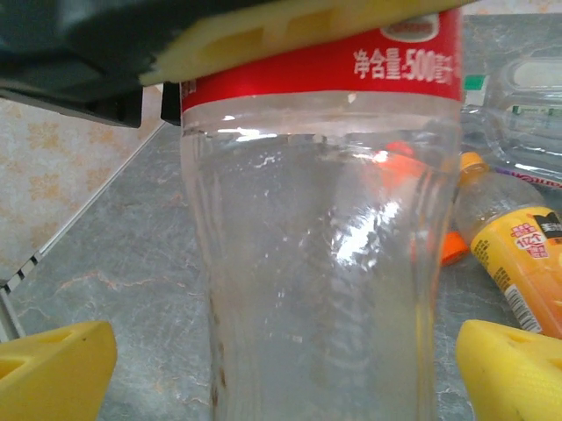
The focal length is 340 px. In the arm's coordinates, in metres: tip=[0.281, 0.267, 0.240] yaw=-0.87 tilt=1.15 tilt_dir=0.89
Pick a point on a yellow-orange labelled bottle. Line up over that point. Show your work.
Yellow-orange labelled bottle: at (519, 254)
Going straight down, the gripper lands: below the image
Gap right in the image ≈ 0.107 m
Gap up in the image ≈ 0.088 m
Image right, in the arm's axes = (cos(yaw), sin(yaw)) = (cos(-0.87), sin(-0.87)) = (0.645, -0.764)
Image up, in the arm's axes = (-sin(yaw), cos(yaw)) = (0.764, 0.645)
Move = gap right × image right + gap up × image up = 0.107 × (0.645, -0.764) + 0.088 × (0.764, 0.645) = (0.136, -0.025) m
Target = tip + move = (0.281, 0.267) + (0.136, -0.025) = (0.417, 0.242) m
Distance to move = √(0.136² + (-0.025)²) = 0.138 m
Lined up before moving (within 0.02 m)? 0.138 ≥ 0.02, so no
